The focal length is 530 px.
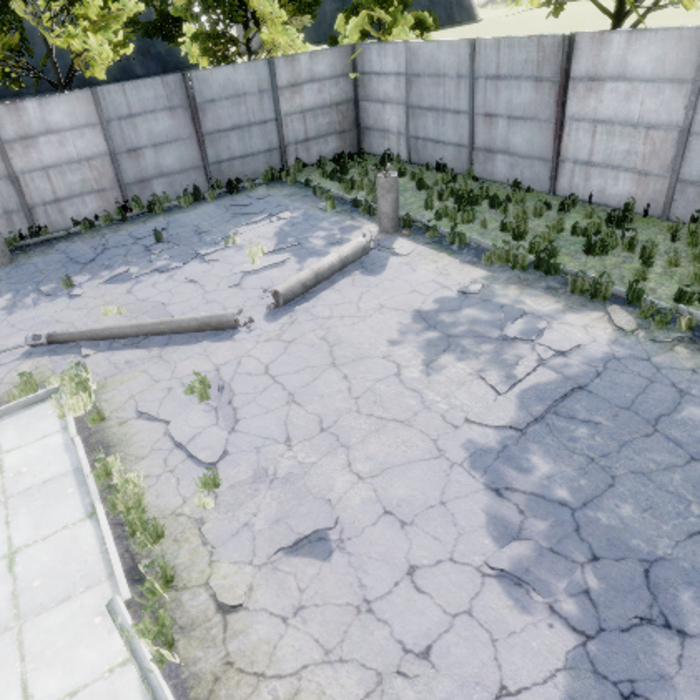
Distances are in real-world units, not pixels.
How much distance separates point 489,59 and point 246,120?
7.86 meters

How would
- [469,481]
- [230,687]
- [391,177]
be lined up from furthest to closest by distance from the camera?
[391,177] > [469,481] > [230,687]

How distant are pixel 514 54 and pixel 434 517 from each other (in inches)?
495

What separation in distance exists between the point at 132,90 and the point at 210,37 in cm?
479

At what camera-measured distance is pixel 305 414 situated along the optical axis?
7.56 m

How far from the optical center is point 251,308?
10.4m

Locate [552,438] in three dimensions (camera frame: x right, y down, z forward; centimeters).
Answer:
(248, 109, 691)

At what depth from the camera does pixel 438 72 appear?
1604cm

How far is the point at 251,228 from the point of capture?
47.0 ft

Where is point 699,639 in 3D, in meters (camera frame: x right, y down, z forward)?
(2.89, 2.42, 4.80)

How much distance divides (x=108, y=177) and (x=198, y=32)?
8.05 metres

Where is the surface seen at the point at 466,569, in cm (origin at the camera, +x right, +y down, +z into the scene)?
(112, 216, 542)

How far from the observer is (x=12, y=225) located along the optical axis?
14.8 m

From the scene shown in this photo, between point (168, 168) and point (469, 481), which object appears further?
point (168, 168)

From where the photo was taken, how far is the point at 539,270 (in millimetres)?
10886

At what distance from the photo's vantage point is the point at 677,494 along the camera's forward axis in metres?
6.09

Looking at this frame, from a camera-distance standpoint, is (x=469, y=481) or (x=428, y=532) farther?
(x=469, y=481)

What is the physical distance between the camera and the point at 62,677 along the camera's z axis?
4626 millimetres

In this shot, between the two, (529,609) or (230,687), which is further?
(529,609)

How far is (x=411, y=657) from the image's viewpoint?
4.72 m

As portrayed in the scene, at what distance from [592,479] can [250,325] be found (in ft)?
19.6

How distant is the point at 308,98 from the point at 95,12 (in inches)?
325

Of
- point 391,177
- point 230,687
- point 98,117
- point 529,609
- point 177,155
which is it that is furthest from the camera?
point 177,155
